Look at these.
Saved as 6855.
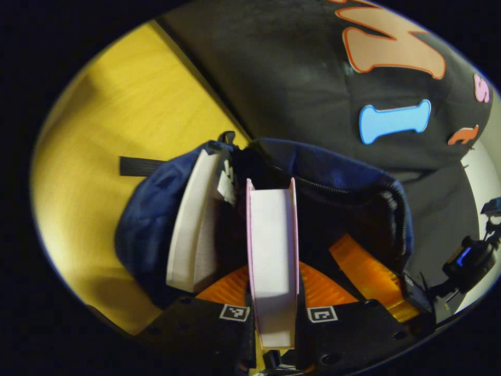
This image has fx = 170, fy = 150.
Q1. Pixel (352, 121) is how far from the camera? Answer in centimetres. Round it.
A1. 33 centimeters

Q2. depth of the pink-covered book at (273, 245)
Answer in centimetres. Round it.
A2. 11 centimeters

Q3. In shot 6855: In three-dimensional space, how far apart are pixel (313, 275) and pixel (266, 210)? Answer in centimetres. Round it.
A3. 7 centimeters

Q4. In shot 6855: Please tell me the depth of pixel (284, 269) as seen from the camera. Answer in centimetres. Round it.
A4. 10 centimeters

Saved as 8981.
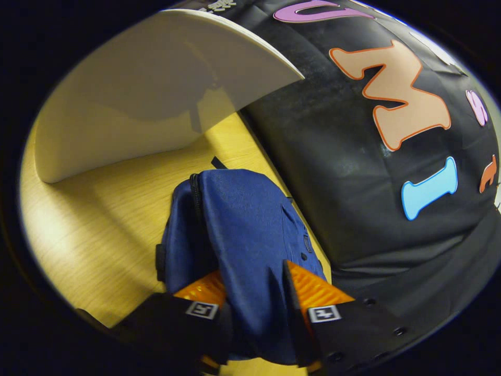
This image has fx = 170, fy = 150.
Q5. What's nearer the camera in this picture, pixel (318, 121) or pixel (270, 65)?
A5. pixel (270, 65)

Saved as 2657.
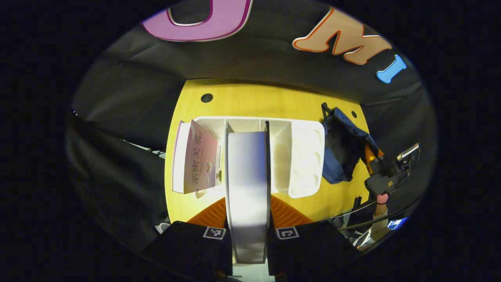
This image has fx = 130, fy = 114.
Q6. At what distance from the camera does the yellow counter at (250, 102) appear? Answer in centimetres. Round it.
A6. 50 centimeters

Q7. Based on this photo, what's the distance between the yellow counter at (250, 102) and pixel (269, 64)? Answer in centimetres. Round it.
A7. 19 centimeters

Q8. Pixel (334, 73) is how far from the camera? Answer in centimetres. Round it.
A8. 34 centimeters

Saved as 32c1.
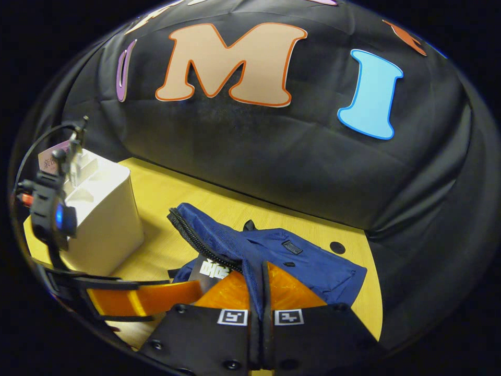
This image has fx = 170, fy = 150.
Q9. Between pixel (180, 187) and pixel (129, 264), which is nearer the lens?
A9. pixel (129, 264)

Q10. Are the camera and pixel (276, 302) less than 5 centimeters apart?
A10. nope

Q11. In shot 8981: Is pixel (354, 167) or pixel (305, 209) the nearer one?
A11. pixel (354, 167)

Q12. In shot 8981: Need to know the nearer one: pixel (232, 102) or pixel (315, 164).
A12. pixel (232, 102)

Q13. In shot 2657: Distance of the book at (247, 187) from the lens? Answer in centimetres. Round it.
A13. 10 centimeters

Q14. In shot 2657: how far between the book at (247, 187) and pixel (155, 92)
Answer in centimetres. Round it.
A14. 62 centimeters

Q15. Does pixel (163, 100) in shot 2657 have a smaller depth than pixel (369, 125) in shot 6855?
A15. nope

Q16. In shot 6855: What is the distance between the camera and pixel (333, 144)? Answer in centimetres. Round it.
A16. 41 centimeters

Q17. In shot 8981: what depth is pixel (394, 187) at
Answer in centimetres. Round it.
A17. 36 centimeters

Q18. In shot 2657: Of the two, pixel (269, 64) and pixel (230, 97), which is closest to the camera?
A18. pixel (269, 64)

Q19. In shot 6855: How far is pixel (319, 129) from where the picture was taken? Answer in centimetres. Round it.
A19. 37 centimeters

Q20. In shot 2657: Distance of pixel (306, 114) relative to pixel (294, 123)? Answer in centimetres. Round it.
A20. 25 centimeters

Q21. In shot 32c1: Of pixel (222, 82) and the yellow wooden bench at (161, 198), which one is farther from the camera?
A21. the yellow wooden bench at (161, 198)

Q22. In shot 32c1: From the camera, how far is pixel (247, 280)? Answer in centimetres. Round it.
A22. 10 centimeters

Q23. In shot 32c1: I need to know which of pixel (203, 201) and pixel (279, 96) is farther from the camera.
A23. pixel (203, 201)

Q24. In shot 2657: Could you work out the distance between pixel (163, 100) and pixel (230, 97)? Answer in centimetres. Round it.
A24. 34 centimeters

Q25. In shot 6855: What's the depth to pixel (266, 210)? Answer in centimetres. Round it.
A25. 12 centimeters

